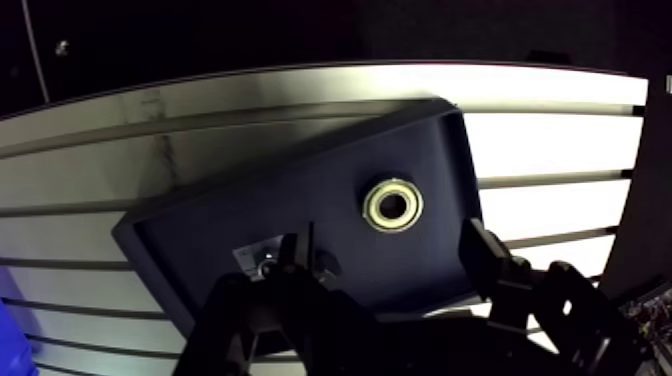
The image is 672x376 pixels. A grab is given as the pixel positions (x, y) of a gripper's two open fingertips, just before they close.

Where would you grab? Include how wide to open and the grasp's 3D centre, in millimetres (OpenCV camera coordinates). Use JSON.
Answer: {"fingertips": [[345, 217], [434, 182]], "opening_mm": 56, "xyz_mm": [40, 5, 222]}

